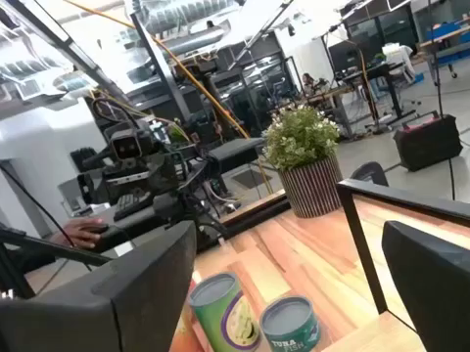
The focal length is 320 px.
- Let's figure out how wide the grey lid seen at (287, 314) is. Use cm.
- approximately 6.3 cm
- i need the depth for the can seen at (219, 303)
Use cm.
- approximately 35.5 cm
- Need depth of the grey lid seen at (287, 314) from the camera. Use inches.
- approximately 14.7 in
